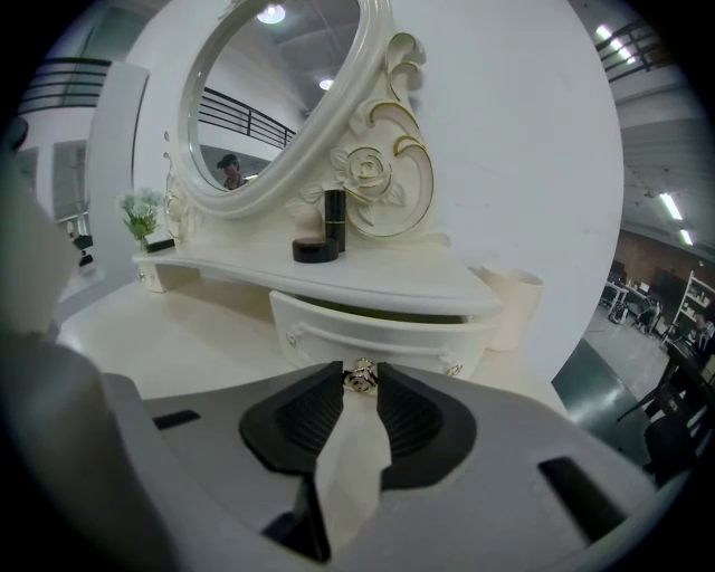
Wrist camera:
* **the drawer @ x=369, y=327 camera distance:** 4.4 inches.
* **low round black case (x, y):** x=314, y=251
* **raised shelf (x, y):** x=336, y=276
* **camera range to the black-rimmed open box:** No black-rimmed open box in this image.
